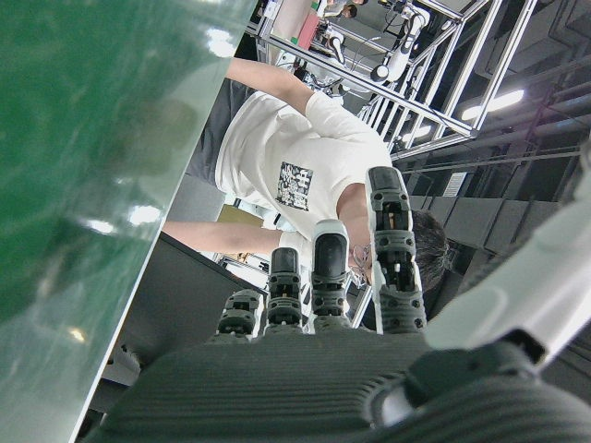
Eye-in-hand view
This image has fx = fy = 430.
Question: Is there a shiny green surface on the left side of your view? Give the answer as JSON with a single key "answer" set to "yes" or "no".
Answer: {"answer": "yes"}

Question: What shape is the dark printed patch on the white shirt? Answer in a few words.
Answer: Roughly square

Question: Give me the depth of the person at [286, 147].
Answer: 130.9 cm

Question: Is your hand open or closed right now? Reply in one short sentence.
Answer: My hand is open, with its fingers extended.

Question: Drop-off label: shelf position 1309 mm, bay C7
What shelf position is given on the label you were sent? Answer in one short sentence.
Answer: The shelf position is 1309 mm.

